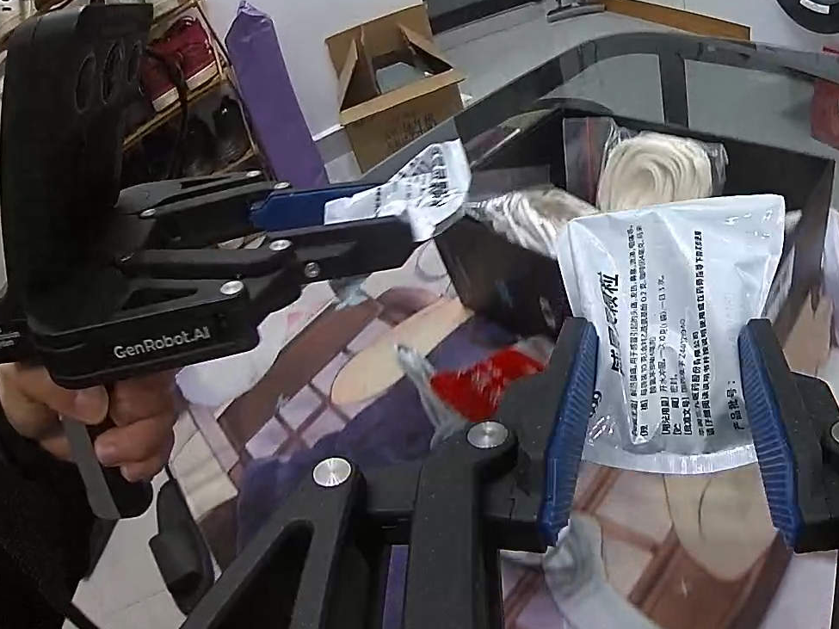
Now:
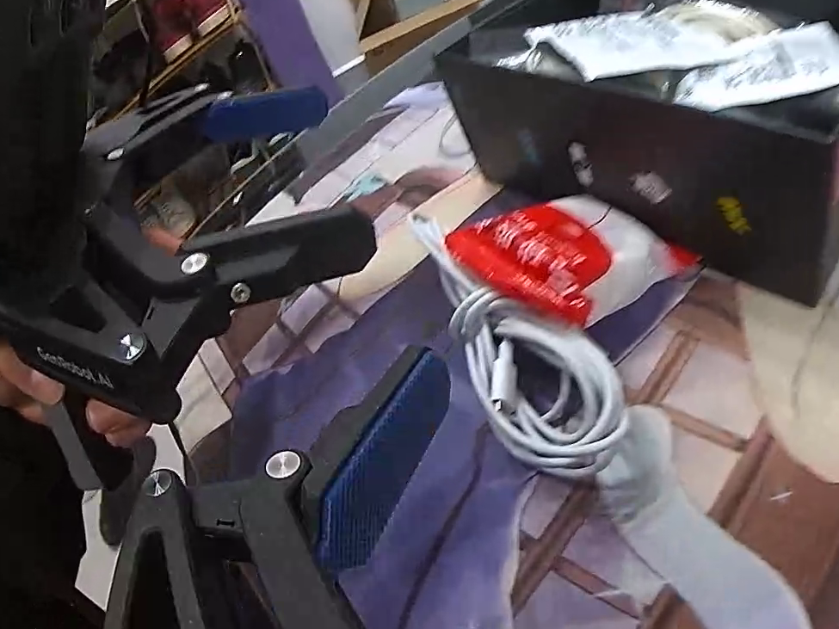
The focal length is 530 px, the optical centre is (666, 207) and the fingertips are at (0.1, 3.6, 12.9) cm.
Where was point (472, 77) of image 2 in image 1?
[457, 233]
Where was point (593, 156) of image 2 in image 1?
[557, 306]
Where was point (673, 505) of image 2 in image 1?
[601, 589]
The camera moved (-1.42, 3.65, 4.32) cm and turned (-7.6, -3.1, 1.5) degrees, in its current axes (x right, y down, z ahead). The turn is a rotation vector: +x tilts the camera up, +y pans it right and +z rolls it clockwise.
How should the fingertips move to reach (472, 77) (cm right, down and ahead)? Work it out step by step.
In image 1: (457, 233)
Lens distortion: too large to triangulate
Estimated depth ~ 20.4 cm
Right of the camera ~ -8.0 cm
Down from the camera ~ -5.4 cm
Offset = (right, down, depth) - fingertips = (-8.0, -5.4, 20.4) - (0.1, 3.6, 12.9) = (-8.1, -9.0, 7.5) cm
If I closed now, would that point be between the fingertips? no
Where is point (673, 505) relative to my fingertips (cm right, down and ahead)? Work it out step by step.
In image 1: (601, 589)
Lens distortion: too large to triangulate
Estimated depth ~ 13.6 cm
Right of the camera ~ 0.2 cm
Down from the camera ~ 8.6 cm
Offset = (right, down, depth) - fingertips = (0.2, 8.6, 13.6) - (0.1, 3.6, 12.9) = (0.1, 5.0, 0.7) cm
If I closed now, would that point be between the fingertips? no
